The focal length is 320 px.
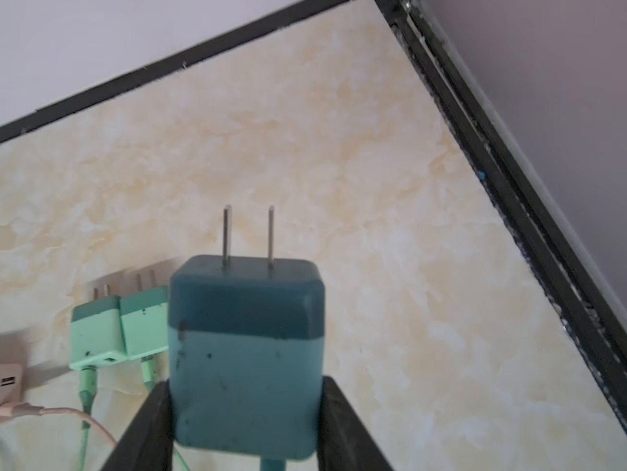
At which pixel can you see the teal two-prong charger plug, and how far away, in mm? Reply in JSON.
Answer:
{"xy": [246, 327], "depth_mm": 80}

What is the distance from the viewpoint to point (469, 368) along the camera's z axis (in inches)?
10.59

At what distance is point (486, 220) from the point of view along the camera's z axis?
0.959 feet

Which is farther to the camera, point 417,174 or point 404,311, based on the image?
point 417,174

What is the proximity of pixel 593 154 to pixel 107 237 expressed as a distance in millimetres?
404

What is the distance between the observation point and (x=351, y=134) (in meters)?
0.304

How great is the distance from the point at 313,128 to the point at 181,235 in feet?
0.503

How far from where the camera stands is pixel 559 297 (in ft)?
0.989

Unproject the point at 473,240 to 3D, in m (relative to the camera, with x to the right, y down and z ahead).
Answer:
(0.121, 0.002, 0.289)

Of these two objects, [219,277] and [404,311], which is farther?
[404,311]

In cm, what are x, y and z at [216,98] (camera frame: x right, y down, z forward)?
(-9.8, -12.9, 30.6)

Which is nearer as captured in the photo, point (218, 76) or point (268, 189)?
point (268, 189)

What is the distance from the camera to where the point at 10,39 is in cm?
24.9

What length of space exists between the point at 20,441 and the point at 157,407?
281mm

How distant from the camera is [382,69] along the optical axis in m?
0.319

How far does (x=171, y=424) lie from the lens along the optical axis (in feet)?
0.274

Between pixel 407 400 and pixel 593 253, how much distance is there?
0.202m

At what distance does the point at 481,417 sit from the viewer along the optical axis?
10.36 inches
